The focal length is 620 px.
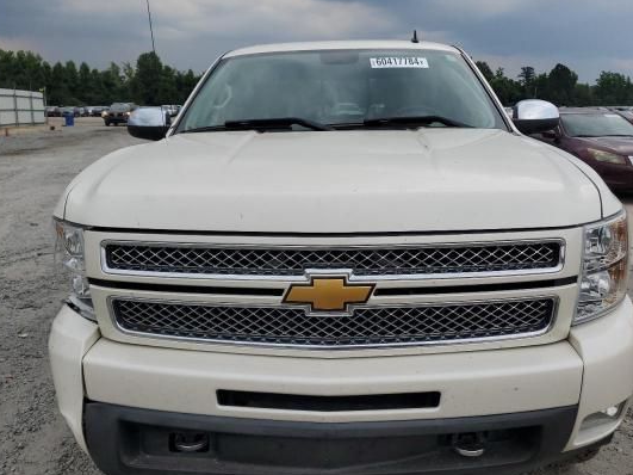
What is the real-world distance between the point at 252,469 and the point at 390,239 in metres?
0.82

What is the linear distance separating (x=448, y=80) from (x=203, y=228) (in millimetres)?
2117

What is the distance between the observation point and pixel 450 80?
3.44 m

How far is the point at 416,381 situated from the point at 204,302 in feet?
2.22

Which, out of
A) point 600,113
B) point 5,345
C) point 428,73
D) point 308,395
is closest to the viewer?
point 308,395

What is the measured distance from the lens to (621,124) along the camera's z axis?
11682 mm

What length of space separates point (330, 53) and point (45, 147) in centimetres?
2104

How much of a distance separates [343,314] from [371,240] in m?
0.24

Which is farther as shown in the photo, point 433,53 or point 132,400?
point 433,53

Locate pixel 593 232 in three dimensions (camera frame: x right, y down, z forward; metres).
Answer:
(0.85, -0.02, 1.88)

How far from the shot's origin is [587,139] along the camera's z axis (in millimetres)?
10944

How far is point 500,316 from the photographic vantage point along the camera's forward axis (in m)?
1.88

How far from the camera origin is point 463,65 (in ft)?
12.0

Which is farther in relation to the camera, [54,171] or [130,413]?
[54,171]

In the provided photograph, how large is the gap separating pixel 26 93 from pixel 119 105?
926 cm

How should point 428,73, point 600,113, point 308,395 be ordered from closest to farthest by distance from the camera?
point 308,395 → point 428,73 → point 600,113

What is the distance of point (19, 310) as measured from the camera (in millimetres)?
4724

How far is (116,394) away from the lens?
6.20ft

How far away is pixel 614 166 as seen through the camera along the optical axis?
1006 cm

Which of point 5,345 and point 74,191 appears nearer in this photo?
point 74,191

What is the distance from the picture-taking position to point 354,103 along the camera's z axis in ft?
10.7

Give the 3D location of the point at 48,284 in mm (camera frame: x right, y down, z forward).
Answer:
(-2301, 404, 5332)

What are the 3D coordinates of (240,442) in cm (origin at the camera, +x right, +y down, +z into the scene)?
(-23, 62, 188)
